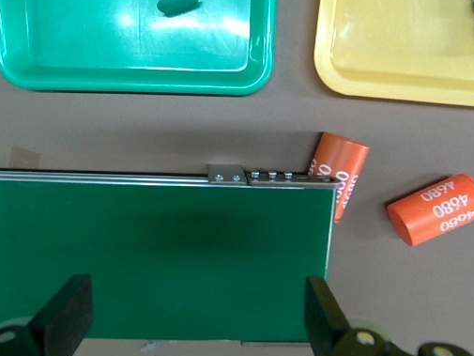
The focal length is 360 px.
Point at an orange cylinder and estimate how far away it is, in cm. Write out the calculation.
Pixel: (455, 201)
Edge pixels: (429, 187), (448, 230)
Span in the image = √((448 - 429)² + (230 - 187)²) = 47 px
Real span ≈ 4.4 cm
Depth = focal length · real span / span in the image = 360 · 4.4 / 47 = 33.7 cm
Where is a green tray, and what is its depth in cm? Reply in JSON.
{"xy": [66, 37], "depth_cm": 34.4}
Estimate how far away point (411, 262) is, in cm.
40.1
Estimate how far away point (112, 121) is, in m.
0.362
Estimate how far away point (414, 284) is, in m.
0.406
